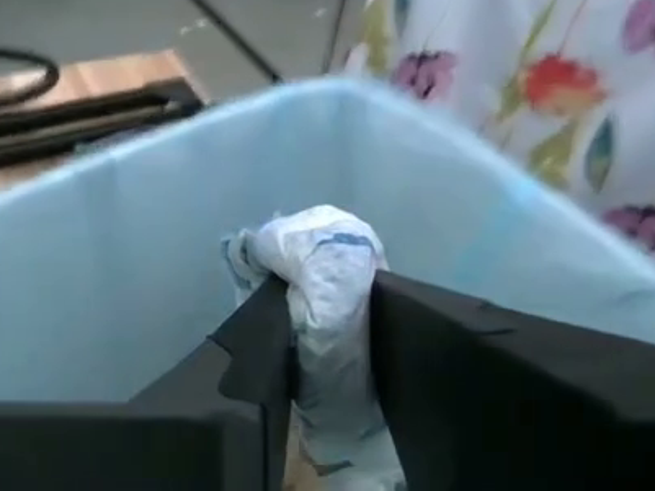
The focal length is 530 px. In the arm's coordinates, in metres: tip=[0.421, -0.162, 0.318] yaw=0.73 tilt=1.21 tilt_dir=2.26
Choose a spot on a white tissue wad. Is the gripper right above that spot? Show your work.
White tissue wad: at (319, 271)
Going straight down, the gripper lands at: (325, 290)
Error right in the image ~ -0.005 m
Error up in the image ~ -0.007 m (measured in the arm's xy plane; from this camera angle, the point appears above the landing spot)
Image right, in the arm's axes = (cos(yaw), sin(yaw)) = (cos(0.73), sin(0.73)) = (0.745, 0.667)
Image up, in the arm's axes = (-sin(yaw), cos(yaw)) = (-0.667, 0.745)
Move = error right * image right + error up * image up = -0.005 * (0.745, 0.667) + (-0.007) * (-0.667, 0.745) = (0.001, -0.009) m
New position = tip + move = (0.421, -0.162) + (0.001, -0.009) = (0.422, -0.171) m
Length of the move = sqrt(0.001**2 + (-0.009)**2) = 0.009 m
Lined up (within 0.02 m)? 0.009 < 0.02, so yes
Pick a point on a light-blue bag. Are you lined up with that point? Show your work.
Light-blue bag: at (77, 279)
Going straight down, the gripper lands at: (325, 290)
Error right in the image ~ -0.079 m
Error up in the image ~ 0.064 m
Image right, in the arm's axes = (cos(yaw), sin(yaw)) = (cos(0.73), sin(0.73)) = (0.745, 0.667)
Image up, in the arm's axes = (-sin(yaw), cos(yaw)) = (-0.667, 0.745)
Move = error right * image right + error up * image up = -0.079 * (0.745, 0.667) + 0.064 * (-0.667, 0.745) = (-0.102, -0.005) m
New position = tip + move = (0.421, -0.162) + (-0.102, -0.005) = (0.319, -0.167) m
Length of the move = sqrt((-0.102)**2 + (-0.005)**2) = 0.102 m
Lined up (within 0.02 m)? 0.102 >= 0.02, so no
